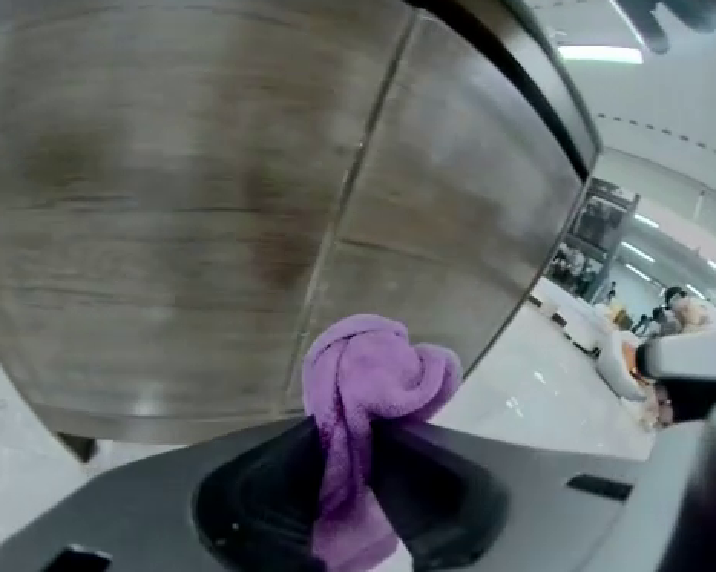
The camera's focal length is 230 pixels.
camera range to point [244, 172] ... 0.138 metres
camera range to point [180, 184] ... 0.123 metres
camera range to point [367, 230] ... 0.200 metres
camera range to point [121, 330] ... 0.145 metres
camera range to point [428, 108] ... 0.162 metres
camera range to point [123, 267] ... 0.126 metres
